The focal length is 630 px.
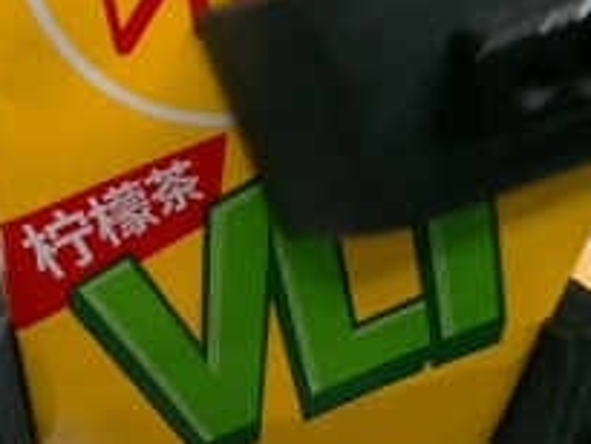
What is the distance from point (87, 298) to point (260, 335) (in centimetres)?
2.0

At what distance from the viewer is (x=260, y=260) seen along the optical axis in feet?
0.219

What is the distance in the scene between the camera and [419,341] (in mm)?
75

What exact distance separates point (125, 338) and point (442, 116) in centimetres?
4.1

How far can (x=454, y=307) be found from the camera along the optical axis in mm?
74

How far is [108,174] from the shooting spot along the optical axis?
0.059 m

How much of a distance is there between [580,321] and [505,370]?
10mm

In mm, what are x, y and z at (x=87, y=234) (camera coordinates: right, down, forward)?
(-21, 1, 62)

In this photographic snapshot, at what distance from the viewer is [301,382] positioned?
0.075 meters

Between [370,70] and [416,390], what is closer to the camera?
[370,70]

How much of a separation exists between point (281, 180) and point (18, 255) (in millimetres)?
28

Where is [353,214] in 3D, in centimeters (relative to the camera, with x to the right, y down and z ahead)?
(0.6, -0.1, 6.5)

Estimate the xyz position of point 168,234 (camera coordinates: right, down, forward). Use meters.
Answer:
(-0.013, 0.001, 0.064)

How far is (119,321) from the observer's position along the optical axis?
0.222ft

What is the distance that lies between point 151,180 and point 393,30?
2.6cm

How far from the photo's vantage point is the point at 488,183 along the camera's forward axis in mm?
65

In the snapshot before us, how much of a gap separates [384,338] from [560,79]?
0.107 feet

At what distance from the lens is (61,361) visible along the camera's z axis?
70mm

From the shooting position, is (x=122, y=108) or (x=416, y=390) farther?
(x=416, y=390)

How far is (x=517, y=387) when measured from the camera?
0.084m
